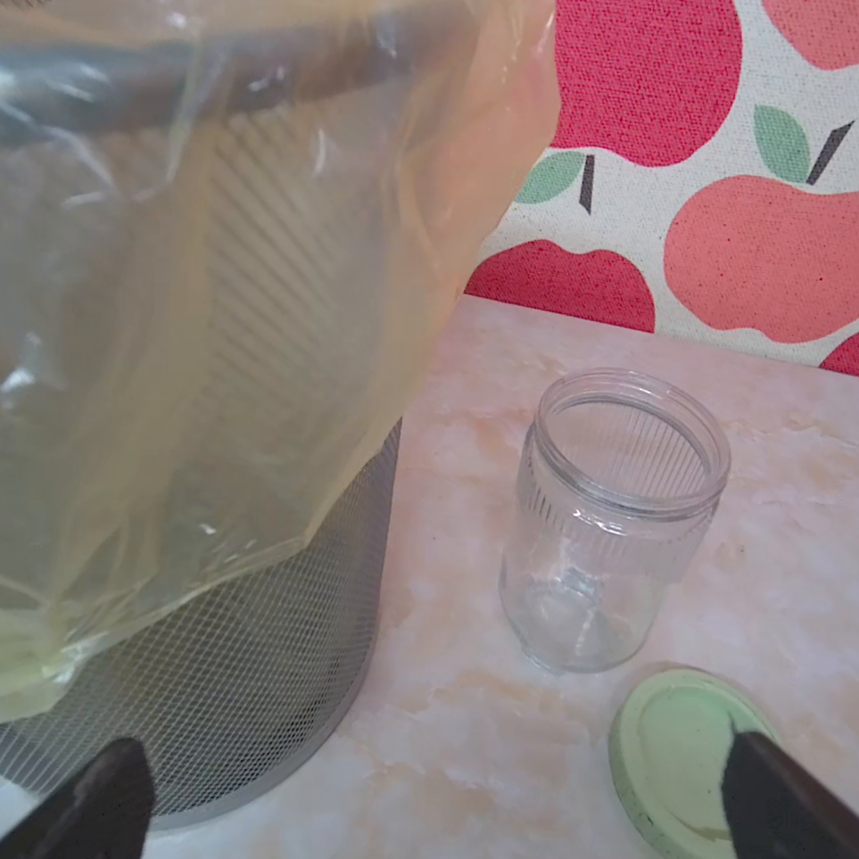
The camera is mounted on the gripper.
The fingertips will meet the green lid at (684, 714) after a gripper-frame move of 12.1 cm to the right, 15.5 cm down and 14.0 cm forward.
